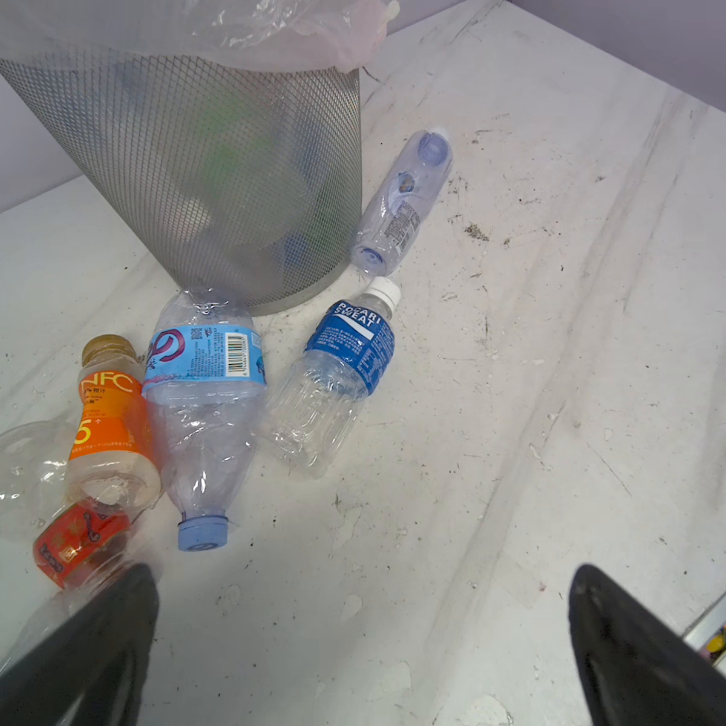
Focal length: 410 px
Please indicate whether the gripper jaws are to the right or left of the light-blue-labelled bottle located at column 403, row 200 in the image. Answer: left
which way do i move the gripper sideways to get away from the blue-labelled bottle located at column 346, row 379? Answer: right
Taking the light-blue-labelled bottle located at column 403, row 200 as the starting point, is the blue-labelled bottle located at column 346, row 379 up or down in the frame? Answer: down
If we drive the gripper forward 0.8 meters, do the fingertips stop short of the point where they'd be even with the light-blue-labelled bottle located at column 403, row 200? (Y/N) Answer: N
